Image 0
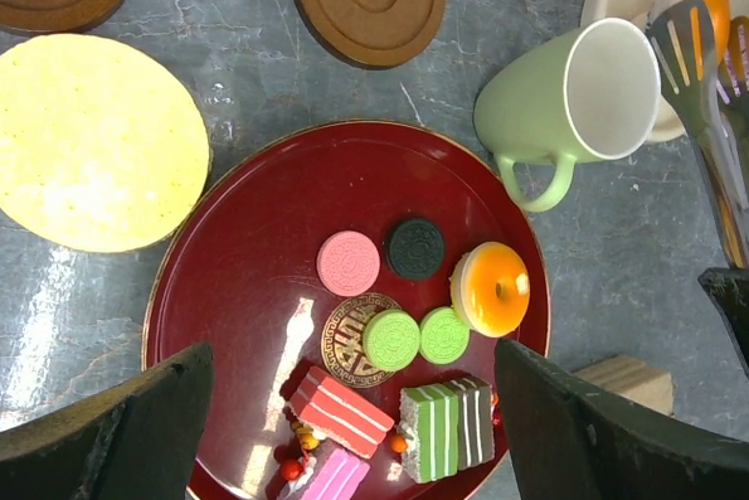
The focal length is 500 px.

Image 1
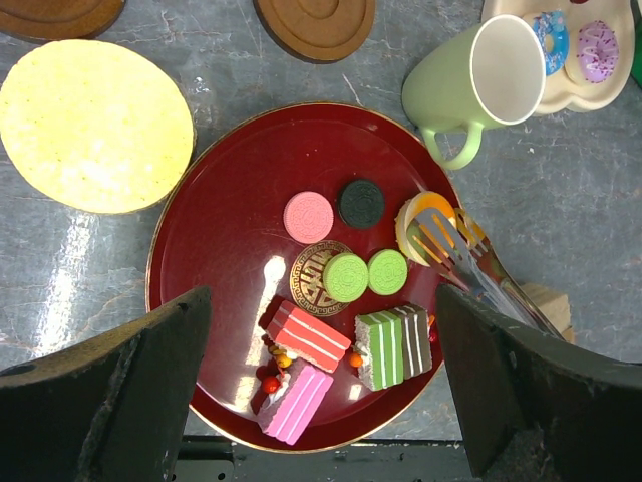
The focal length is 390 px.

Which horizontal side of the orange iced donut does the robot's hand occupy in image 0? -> Left
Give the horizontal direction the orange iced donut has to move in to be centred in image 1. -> Left
